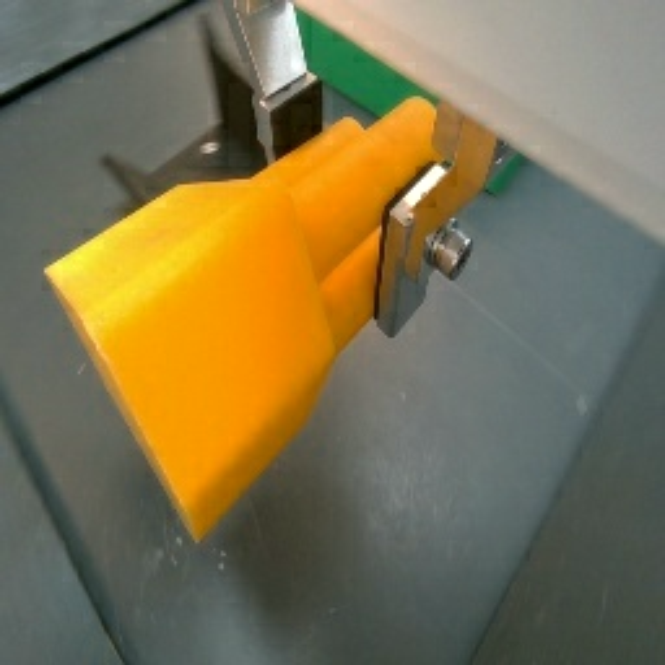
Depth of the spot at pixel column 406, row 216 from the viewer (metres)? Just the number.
0.109
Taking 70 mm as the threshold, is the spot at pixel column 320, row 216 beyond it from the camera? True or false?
true
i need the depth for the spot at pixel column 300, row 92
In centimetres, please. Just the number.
13.5
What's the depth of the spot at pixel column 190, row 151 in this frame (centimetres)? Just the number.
33.4
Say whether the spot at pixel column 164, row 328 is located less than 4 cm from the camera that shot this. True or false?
false
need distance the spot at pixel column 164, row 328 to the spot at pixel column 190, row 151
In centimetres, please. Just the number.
28.6
